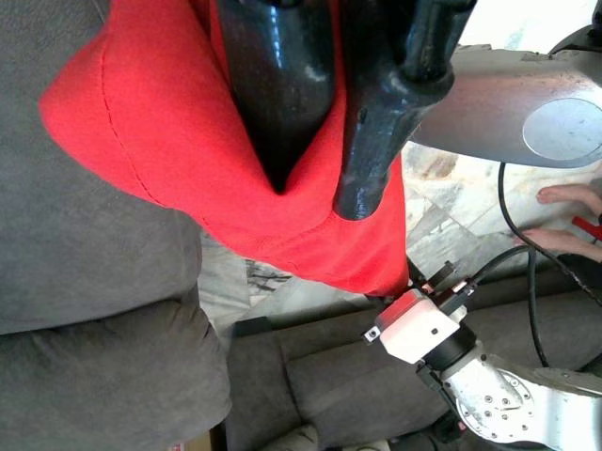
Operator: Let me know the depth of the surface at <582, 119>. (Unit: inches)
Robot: About 9.9 in
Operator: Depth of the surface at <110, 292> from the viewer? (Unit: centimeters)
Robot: About 55.2 cm
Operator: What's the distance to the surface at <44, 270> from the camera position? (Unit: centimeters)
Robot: About 48.0 cm
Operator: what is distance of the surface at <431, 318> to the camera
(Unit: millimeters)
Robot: About 264 mm
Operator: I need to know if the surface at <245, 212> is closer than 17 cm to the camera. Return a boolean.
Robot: True
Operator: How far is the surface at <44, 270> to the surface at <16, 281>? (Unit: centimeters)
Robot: About 3.7 cm
